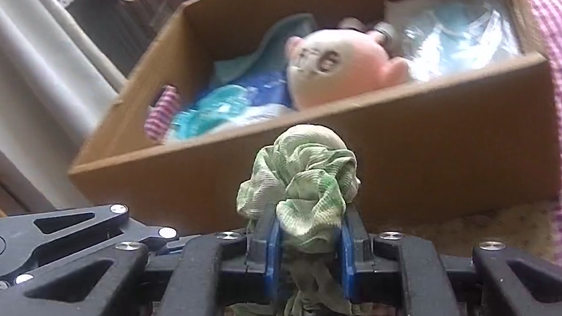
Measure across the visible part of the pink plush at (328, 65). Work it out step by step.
Actual span ~ 8.4 cm
Edge pixels: (287, 75), (385, 52)
Span in the image = sqrt((385 - 287)**2 + (75 - 52)**2) = 101 px
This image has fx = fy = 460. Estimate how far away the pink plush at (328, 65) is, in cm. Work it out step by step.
Distance from the camera = focal length * actual span / span in the image = 460 * 8.4 / 101 = 38.3 cm
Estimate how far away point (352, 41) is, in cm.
37.2
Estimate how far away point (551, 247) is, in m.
0.241
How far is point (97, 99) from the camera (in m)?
1.242
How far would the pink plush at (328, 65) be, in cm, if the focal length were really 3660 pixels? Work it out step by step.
Distance from the camera = focal length * actual span / span in the image = 3660 * 8.4 / 101 = 304.4 cm
